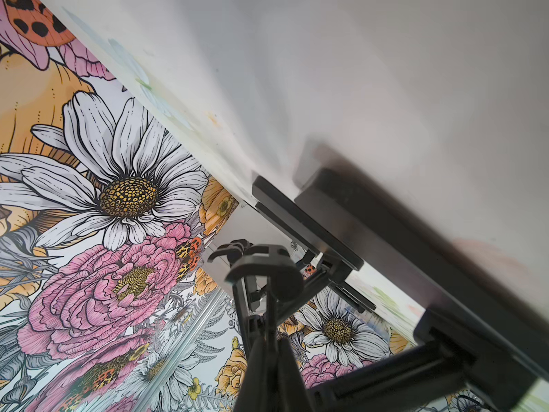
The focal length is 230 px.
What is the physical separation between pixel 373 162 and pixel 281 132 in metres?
0.042

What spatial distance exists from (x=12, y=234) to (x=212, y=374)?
84.2cm

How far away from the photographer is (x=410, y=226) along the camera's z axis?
0.287 feet

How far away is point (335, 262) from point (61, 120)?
0.353 m

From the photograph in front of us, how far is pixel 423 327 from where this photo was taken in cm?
12.1

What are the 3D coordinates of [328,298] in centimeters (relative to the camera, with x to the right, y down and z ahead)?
(20.7, 33.6, 88.5)

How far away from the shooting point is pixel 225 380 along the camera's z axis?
0.066 metres

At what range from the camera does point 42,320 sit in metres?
0.382

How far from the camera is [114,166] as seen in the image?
1.165 ft

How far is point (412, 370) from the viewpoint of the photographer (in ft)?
0.350

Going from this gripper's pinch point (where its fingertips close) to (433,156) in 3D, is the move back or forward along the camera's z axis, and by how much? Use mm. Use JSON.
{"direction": "back", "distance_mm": 40}

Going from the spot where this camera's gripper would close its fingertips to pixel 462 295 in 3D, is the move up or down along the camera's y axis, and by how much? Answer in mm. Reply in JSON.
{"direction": "up", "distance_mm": 25}

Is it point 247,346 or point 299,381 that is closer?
point 299,381

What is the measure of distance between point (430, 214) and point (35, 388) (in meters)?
0.735

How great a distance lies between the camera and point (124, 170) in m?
0.370

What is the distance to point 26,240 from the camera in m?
0.305

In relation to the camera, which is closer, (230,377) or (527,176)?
(527,176)

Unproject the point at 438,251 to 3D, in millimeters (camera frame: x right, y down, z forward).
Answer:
(63, 17, 89)

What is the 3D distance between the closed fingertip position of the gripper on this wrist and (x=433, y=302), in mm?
74

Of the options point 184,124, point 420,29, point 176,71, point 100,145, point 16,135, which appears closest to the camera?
point 420,29

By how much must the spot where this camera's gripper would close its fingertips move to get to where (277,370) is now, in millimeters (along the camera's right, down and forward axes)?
(2, -5, -22)

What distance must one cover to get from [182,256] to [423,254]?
24.59 inches

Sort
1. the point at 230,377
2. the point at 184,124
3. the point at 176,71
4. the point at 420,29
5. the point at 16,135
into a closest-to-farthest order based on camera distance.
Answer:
1. the point at 420,29
2. the point at 230,377
3. the point at 176,71
4. the point at 184,124
5. the point at 16,135

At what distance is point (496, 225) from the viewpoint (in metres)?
0.057

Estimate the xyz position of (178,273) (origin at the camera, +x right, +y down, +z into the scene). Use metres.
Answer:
(-0.272, 0.178, 0.641)

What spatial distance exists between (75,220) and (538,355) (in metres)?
0.477
